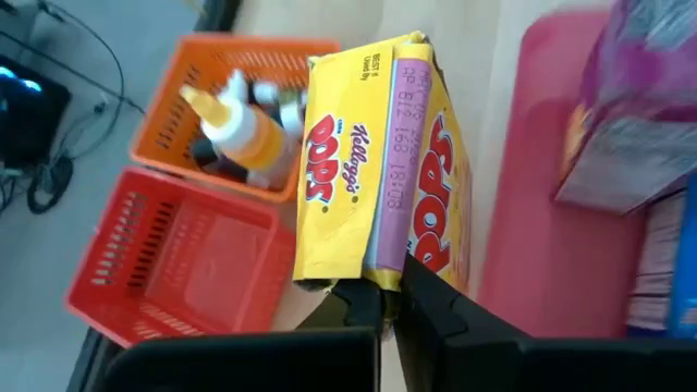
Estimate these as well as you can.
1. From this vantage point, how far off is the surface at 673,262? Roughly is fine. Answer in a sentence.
From the lens, the surface at 673,262 is about 154 millimetres away.
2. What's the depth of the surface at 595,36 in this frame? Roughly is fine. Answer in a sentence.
From the lens, the surface at 595,36 is about 177 millimetres away.
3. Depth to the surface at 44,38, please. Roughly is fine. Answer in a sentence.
From the lens, the surface at 44,38 is about 2122 millimetres away.
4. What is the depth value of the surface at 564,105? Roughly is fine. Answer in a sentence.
The surface at 564,105 has a depth from the camera of 226 millimetres.
